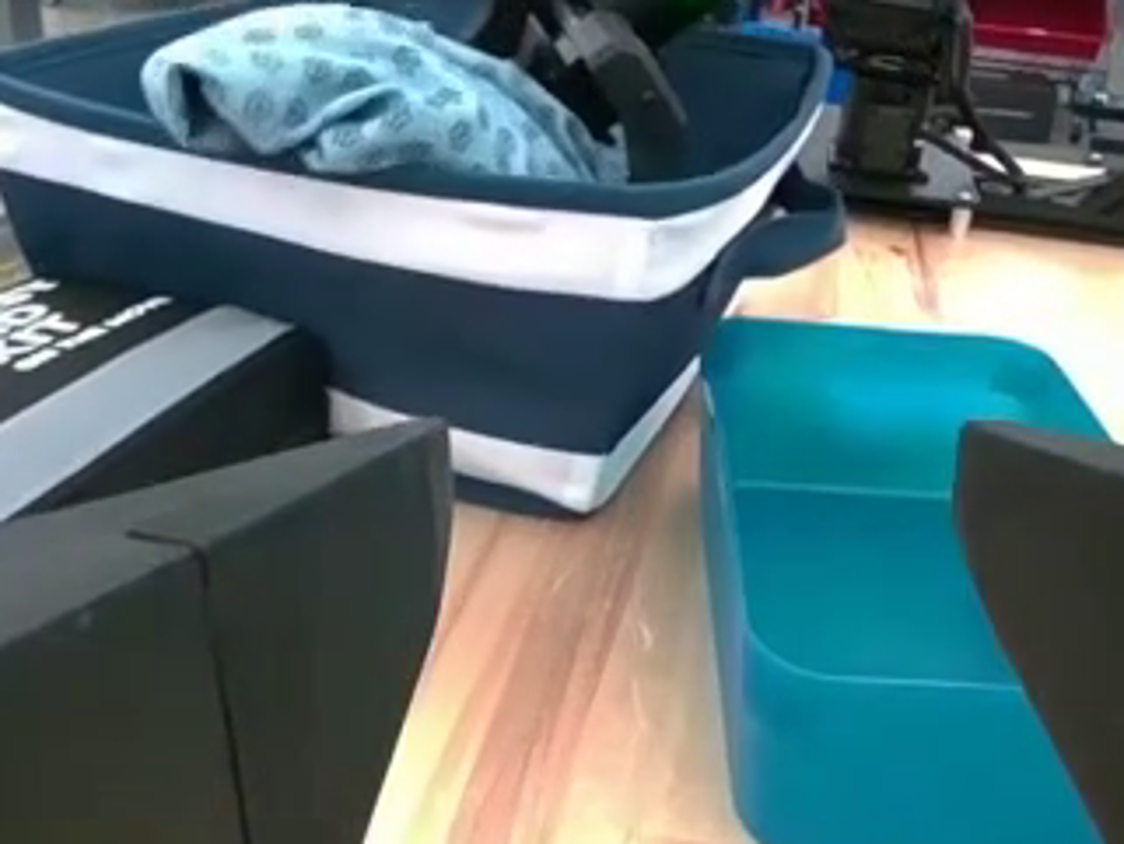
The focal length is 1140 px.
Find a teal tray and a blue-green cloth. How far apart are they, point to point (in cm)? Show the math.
Teal tray: at (894, 765), depth ≈ 26.0 cm
Blue-green cloth: at (334, 85), depth ≈ 34.6 cm
Offset in the image plane ≈ 22.8 cm
Depth offset = 34.6 - 26.0 = 8.6 cm
Distance = √(offset in the image plane² + depth offset²) = √(22.8² + 8.6²) = 24.4 cm
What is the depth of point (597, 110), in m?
0.450
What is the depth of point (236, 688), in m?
0.063
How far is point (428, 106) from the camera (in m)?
0.350
